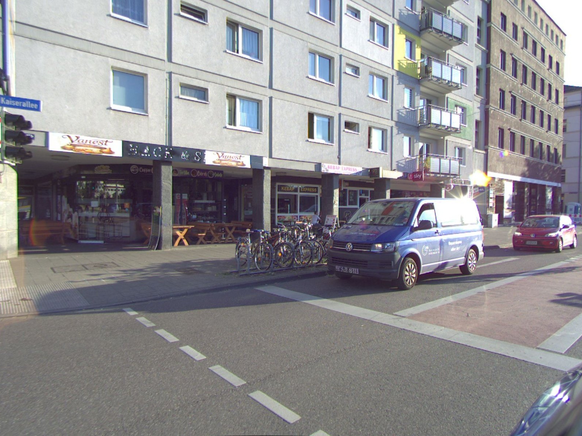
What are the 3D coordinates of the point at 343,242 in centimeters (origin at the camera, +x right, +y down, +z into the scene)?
(115, 52, 814)

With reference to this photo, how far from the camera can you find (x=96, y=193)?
52.1 ft

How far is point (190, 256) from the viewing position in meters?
10.6

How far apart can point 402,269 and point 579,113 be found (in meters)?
59.6

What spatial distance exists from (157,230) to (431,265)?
8878 millimetres

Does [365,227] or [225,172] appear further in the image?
[225,172]

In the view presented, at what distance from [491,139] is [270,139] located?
22237mm

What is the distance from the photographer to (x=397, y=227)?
766 centimetres

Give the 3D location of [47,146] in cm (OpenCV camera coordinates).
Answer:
(-708, -200, 996)

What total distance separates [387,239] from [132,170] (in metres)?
10.6

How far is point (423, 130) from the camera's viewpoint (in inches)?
907

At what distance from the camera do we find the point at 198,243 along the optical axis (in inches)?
555

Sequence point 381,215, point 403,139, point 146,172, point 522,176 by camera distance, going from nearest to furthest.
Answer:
point 381,215
point 146,172
point 403,139
point 522,176

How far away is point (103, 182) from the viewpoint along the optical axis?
17.1 meters

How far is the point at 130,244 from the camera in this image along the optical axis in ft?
43.9

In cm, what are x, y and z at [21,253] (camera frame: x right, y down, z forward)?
(-818, 105, 1038)

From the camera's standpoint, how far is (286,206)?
22.9 m

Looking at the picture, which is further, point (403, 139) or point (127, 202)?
point (403, 139)

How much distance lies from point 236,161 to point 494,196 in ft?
80.1

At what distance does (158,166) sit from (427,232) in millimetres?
8960

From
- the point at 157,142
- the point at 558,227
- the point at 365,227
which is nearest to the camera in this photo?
the point at 365,227

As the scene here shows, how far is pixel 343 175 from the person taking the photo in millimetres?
20593

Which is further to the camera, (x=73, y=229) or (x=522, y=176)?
(x=522, y=176)
